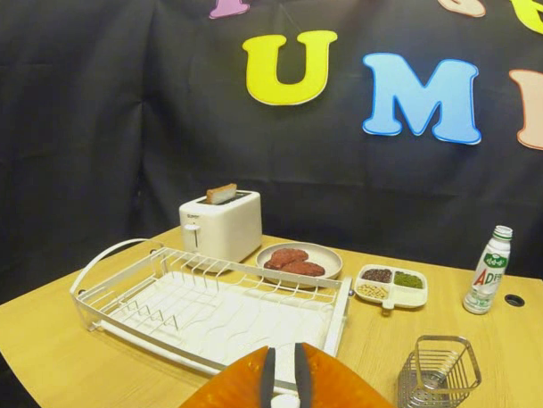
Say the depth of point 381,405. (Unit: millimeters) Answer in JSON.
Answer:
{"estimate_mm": 69}
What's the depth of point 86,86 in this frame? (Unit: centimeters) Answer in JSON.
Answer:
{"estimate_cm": 76.6}
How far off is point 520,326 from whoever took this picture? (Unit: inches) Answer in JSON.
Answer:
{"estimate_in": 14.1}
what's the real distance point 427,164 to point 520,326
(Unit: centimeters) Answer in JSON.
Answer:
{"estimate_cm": 54.1}
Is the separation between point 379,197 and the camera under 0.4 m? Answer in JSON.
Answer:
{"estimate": false}
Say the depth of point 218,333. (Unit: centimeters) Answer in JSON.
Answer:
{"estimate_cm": 40.6}
